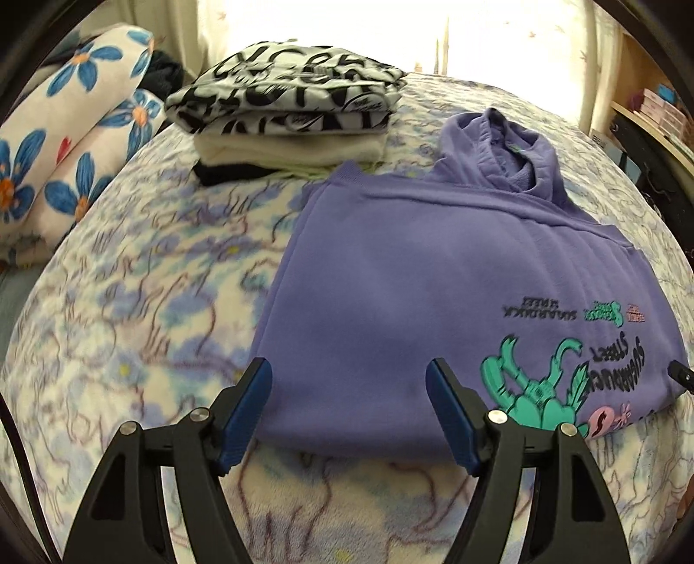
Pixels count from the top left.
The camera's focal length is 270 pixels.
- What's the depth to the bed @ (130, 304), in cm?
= 20.7
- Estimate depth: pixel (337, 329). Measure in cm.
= 17.1
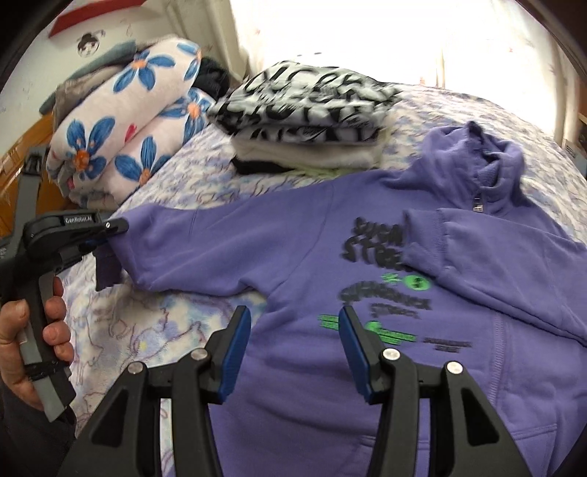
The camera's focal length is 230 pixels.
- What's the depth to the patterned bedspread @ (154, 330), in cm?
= 21.9
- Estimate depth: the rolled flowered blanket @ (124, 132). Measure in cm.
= 41.2
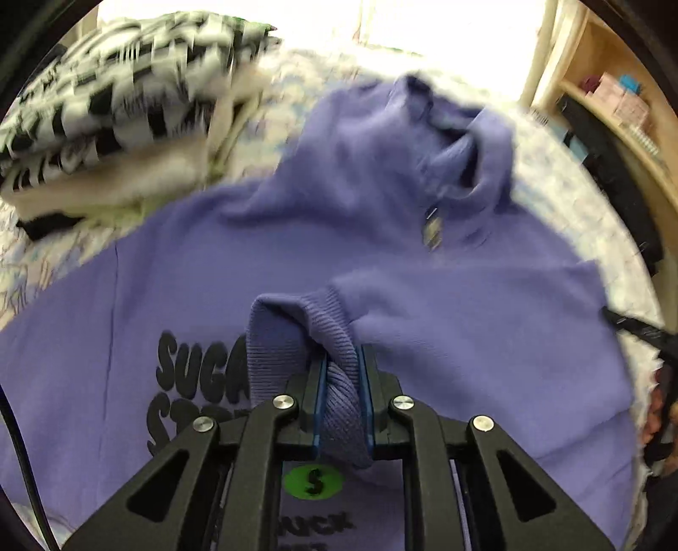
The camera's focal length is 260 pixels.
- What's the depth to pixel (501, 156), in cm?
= 16.0
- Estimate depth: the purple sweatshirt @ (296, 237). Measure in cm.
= 15.5
